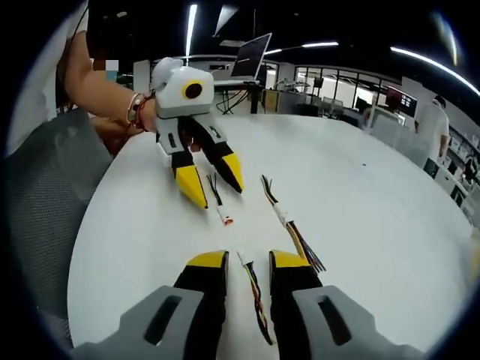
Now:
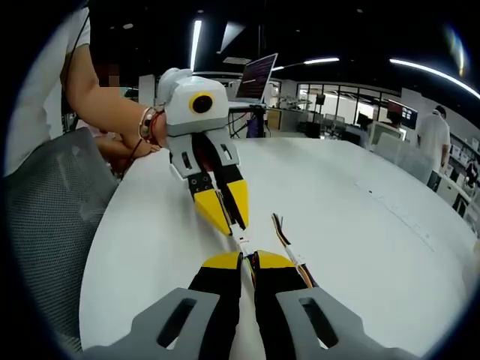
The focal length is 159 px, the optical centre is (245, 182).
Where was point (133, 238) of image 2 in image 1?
[123, 209]
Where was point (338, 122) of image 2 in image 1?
[336, 106]
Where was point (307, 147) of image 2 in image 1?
[303, 124]
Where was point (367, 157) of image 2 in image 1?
[364, 137]
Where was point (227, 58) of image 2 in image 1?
[224, 41]
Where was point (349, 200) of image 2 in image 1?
[343, 174]
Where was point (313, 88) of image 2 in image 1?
[311, 72]
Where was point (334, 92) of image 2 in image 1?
[332, 76]
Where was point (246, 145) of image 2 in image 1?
[239, 121]
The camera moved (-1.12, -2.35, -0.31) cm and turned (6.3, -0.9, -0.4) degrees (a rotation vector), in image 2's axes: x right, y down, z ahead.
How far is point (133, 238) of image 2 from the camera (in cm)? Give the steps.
In image 1: (123, 209)
Lens distortion: too large to triangulate
Depth ≈ 17.5 cm
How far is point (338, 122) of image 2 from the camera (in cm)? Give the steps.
In image 1: (336, 106)
Lens distortion: too large to triangulate
Depth ≈ 415.5 cm
